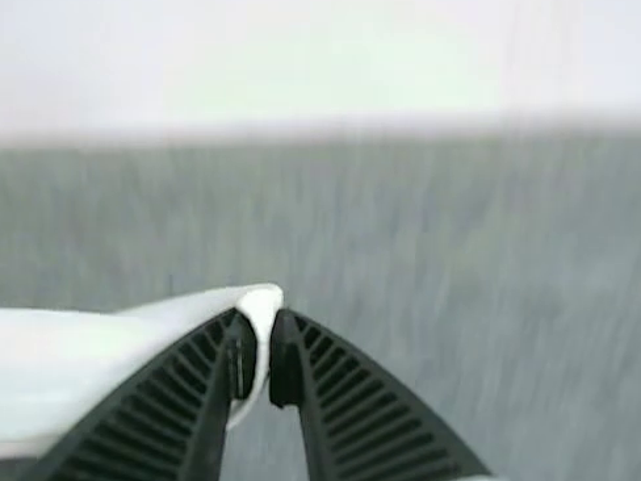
the point at (218, 61) z-depth (cm): 39.4
the point at (535, 322)–the point at (242, 264) distance (cm): 16.9
farther of the point at (159, 393) and the point at (535, 322): point at (535, 322)
camera range gap the point at (482, 262) over the point at (637, 425) (cm): 7.3
measured depth of the point at (242, 264) (cm): 35.5
the point at (482, 262)–the point at (218, 61) distance (cm): 21.5
the point at (612, 113) depth value (cm): 44.1
